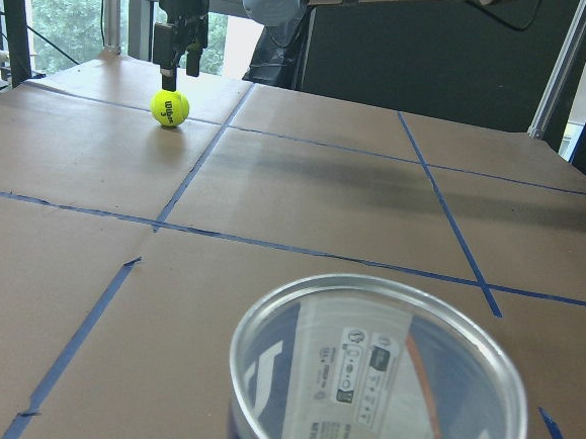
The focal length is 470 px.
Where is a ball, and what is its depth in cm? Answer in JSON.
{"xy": [170, 105], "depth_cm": 82.5}
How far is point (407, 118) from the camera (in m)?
1.252
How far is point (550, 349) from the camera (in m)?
0.482
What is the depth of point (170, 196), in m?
0.623
